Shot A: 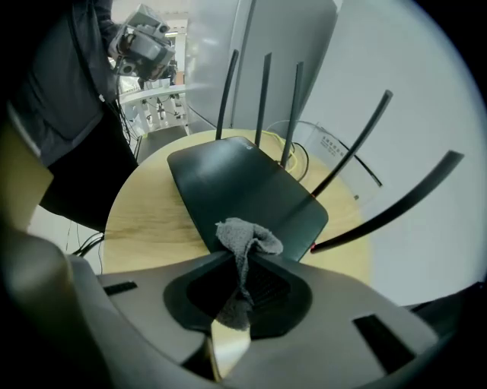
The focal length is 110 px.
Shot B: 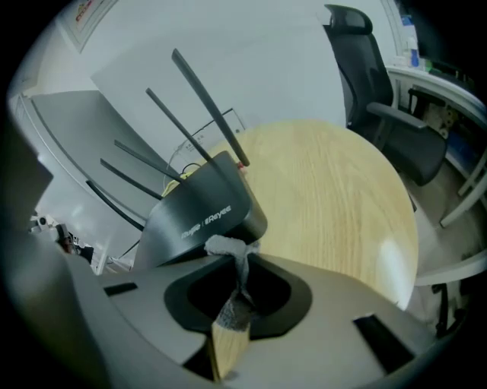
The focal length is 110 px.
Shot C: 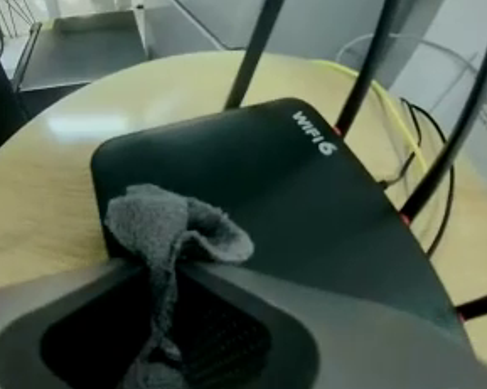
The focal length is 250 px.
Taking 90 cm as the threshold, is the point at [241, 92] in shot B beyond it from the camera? no
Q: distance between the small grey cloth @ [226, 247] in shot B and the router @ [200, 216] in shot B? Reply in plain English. They're about 5.1 cm apart.
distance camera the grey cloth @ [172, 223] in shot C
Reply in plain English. About 11.0 cm.
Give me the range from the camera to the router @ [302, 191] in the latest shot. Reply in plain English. 16.0 cm or so.
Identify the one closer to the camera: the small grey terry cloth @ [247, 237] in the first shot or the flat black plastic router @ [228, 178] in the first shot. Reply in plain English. The small grey terry cloth, I think.
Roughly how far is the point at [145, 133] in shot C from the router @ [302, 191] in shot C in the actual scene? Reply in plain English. Looks like 10.3 cm.
